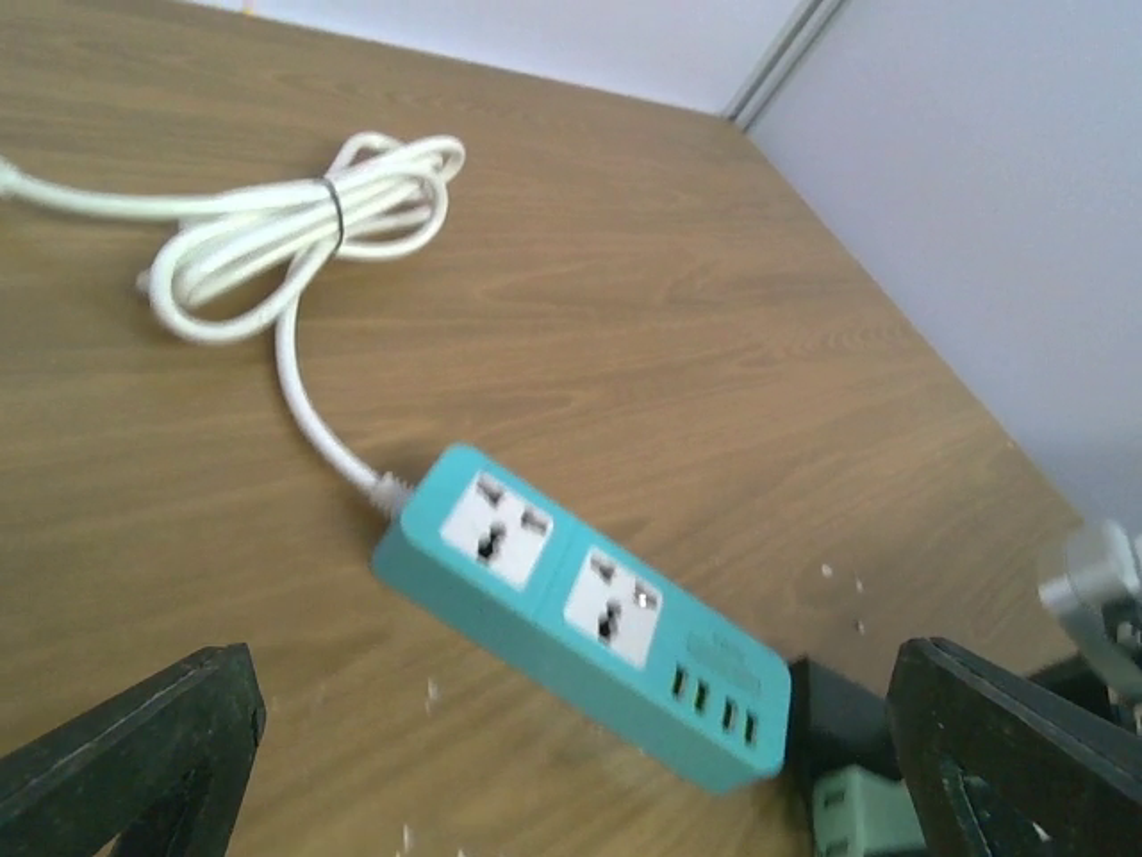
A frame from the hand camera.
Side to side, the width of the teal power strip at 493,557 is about 5.6 cm.
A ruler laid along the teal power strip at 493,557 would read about 15.7 cm.
